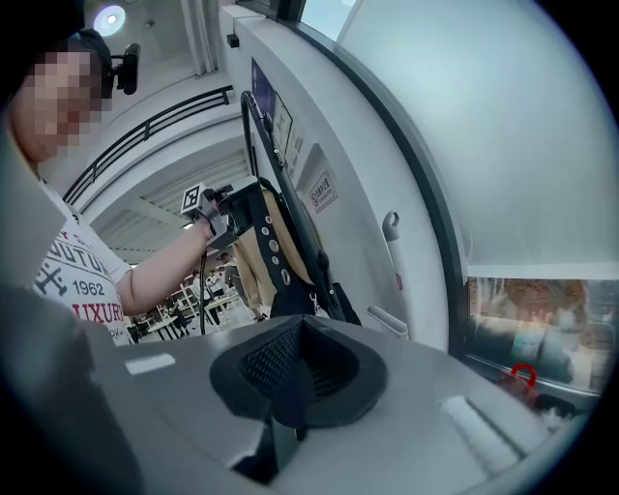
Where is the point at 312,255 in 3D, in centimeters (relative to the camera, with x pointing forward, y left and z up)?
(25.5, -0.9, -1.8)

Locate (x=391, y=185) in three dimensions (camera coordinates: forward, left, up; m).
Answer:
(0.387, -0.251, 0.181)

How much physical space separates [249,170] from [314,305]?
3.100m

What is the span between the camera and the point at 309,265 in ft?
0.845

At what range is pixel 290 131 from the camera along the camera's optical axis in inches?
21.99

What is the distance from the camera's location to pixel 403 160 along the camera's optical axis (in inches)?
16.48

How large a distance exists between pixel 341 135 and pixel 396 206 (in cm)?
25.7

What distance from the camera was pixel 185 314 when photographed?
4.560 meters

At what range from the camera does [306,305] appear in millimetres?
260

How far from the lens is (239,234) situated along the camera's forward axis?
347 millimetres

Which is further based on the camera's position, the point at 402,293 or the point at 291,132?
the point at 291,132

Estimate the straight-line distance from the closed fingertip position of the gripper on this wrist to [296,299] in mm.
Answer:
154

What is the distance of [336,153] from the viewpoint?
38.5 cm

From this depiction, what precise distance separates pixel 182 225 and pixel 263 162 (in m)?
2.976

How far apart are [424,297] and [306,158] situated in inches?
26.63

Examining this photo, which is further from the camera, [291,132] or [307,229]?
[291,132]

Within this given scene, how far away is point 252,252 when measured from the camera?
2.756 ft

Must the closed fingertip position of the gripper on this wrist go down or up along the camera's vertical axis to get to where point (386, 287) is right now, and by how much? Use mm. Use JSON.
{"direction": "down", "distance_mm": 85}

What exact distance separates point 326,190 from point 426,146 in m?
0.434

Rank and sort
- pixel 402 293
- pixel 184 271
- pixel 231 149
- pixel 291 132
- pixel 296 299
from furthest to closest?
pixel 231 149
pixel 291 132
pixel 184 271
pixel 296 299
pixel 402 293

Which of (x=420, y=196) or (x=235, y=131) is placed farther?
(x=235, y=131)

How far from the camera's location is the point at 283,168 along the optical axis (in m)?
0.266

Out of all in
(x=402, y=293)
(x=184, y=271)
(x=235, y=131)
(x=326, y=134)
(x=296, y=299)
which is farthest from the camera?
(x=235, y=131)

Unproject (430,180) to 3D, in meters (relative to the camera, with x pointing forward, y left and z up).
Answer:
(0.387, -0.420, 0.222)

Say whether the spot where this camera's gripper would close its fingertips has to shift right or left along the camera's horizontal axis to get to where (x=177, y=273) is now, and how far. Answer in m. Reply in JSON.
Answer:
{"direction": "left", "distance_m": 0.301}

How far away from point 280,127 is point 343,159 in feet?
1.700

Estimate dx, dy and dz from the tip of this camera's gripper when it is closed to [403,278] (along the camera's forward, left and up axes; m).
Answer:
(0.087, -0.151, 0.003)
